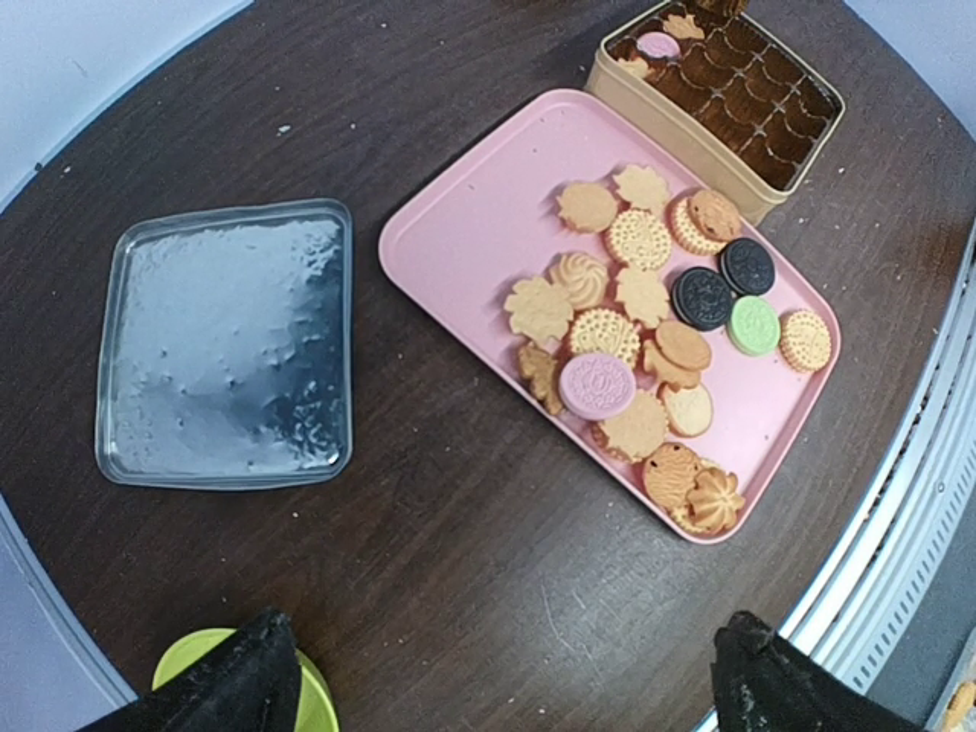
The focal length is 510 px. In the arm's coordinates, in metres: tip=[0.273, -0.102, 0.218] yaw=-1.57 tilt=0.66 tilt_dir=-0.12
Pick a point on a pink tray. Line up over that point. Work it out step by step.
Pink tray: pixel (482, 229)
Going straight down, the gripper lands at: (473, 549)
Gap right in the picture ≈ 0.003 m
Gap up in the picture ≈ 0.207 m
Picture right, in the arm's axes = (cos(yaw), sin(yaw)) = (cos(-1.57), sin(-1.57)) = (0.001, -1.000)
Picture up, in the arm's axes = (-sin(yaw), cos(yaw)) = (1.000, 0.001)
Move = gap right × picture right + gap up × picture up = 0.003 × (0.001, -1.000) + 0.207 × (1.000, 0.001) = (0.207, -0.003) m
New position = tip + move = (0.273, -0.102) + (0.207, -0.003) = (0.480, -0.105) m
Length of the move = √(0.207² + (-0.003)²) = 0.207 m
Lined up already (within 0.02 m)? 0.207 ≥ 0.02, so no
